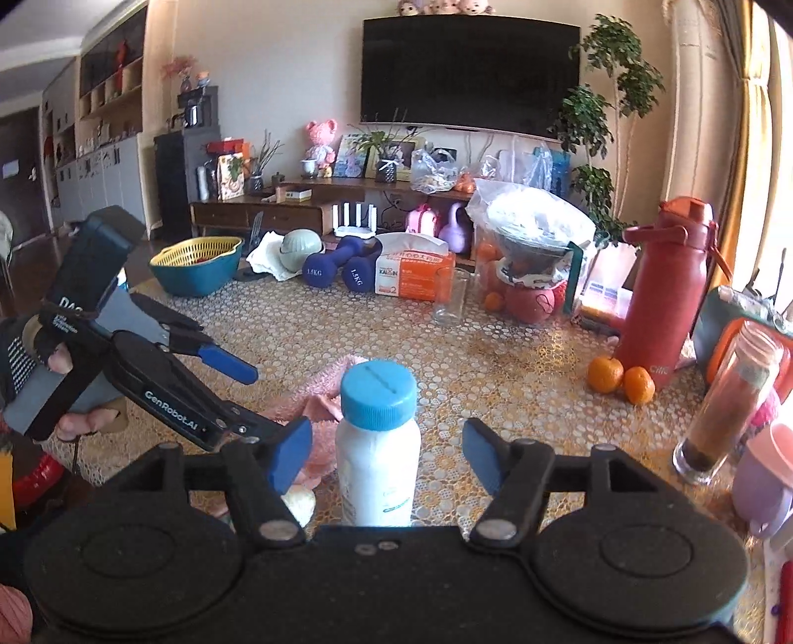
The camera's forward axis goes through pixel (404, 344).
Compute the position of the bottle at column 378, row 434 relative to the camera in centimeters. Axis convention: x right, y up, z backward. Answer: [-0.5, -4.2, -15.6]
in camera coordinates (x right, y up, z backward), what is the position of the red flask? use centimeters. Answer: [34.9, 11.1, -34.1]
